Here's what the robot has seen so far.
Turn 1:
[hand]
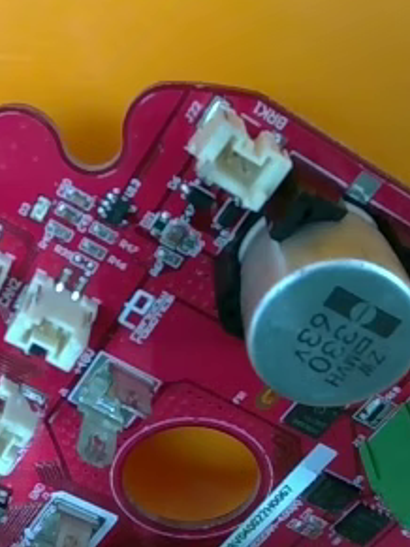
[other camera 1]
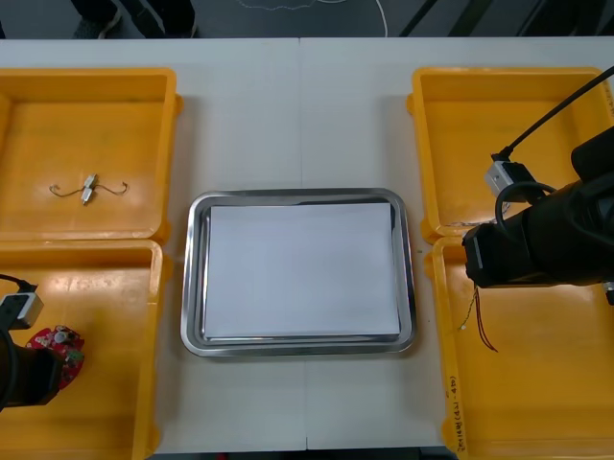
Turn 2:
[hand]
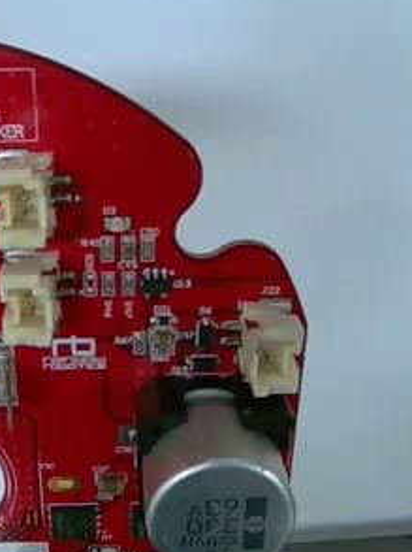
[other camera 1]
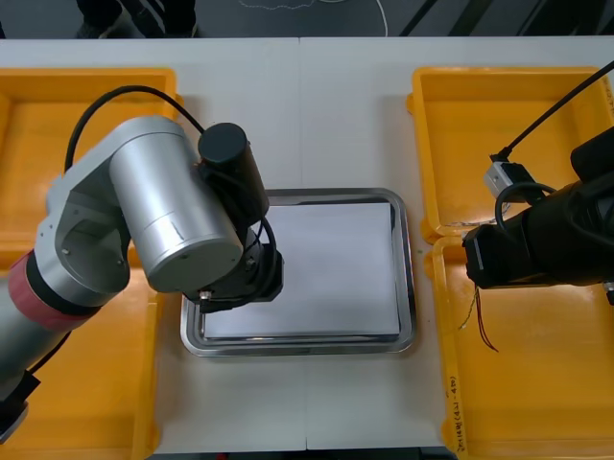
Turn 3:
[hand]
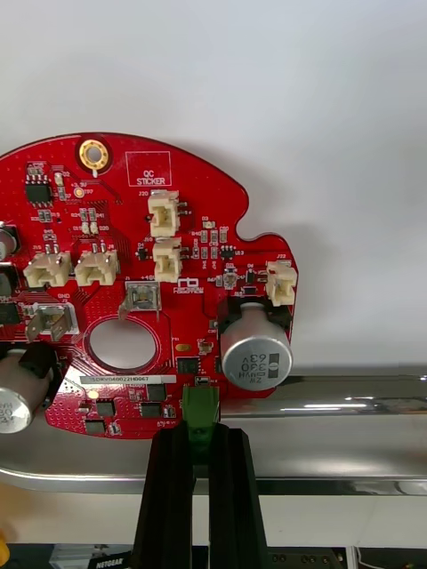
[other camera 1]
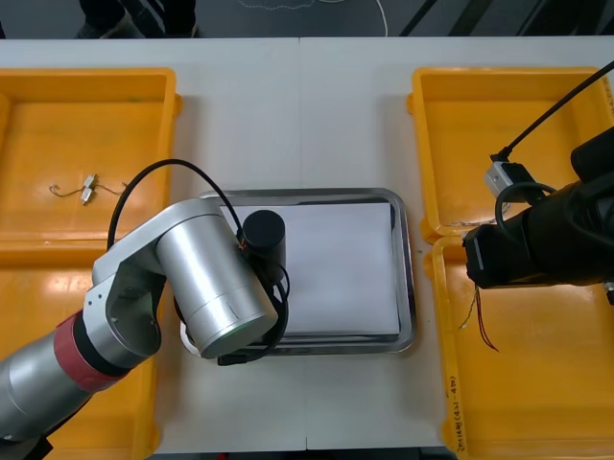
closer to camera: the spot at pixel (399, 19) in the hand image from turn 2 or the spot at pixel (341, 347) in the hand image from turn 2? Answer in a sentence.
Of the spot at pixel (399, 19) in the hand image from turn 2 and the spot at pixel (341, 347) in the hand image from turn 2, the shallower in depth is the spot at pixel (399, 19) in the hand image from turn 2.
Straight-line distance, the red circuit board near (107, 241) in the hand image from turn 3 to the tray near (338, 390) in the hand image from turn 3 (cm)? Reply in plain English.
Straight-line distance, the red circuit board near (107, 241) in the hand image from turn 3 to the tray near (338, 390) in the hand image from turn 3: 10.0 centimetres.
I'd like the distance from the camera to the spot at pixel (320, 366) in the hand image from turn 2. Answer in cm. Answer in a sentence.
The spot at pixel (320, 366) in the hand image from turn 2 appears at a camera distance of 18.5 centimetres.
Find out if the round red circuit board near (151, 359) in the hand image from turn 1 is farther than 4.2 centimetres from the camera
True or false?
true
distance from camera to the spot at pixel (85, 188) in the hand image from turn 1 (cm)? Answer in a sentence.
The spot at pixel (85, 188) in the hand image from turn 1 has a depth from the camera of 8.1 centimetres.
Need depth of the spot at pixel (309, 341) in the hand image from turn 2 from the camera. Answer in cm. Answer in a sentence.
Measured from the camera, the spot at pixel (309, 341) in the hand image from turn 2 is 18.2 centimetres away.
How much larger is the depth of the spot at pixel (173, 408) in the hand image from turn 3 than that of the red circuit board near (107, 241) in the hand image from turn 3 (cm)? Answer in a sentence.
The spot at pixel (173, 408) in the hand image from turn 3 is more remote from the camera than the red circuit board near (107, 241) in the hand image from turn 3 by 2.7 centimetres.
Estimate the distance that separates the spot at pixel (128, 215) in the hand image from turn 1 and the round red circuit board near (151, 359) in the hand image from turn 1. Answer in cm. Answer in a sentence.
The spot at pixel (128, 215) in the hand image from turn 1 and the round red circuit board near (151, 359) in the hand image from turn 1 are 2.0 centimetres apart.
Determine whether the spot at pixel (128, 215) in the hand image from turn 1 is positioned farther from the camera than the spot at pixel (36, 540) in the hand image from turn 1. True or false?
false
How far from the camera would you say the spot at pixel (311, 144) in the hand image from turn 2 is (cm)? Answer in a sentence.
Seen from the camera, the spot at pixel (311, 144) in the hand image from turn 2 lies at a depth of 16.1 centimetres.
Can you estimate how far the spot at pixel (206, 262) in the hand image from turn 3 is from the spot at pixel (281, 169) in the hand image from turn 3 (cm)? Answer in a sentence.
The spot at pixel (281, 169) in the hand image from turn 3 and the spot at pixel (206, 262) in the hand image from turn 3 sit about 3.2 centimetres from each other.
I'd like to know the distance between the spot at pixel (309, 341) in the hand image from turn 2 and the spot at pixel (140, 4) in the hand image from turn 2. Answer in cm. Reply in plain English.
Straight-line distance, the spot at pixel (309, 341) in the hand image from turn 2 to the spot at pixel (140, 4) in the hand image from turn 2: 8.6 centimetres.
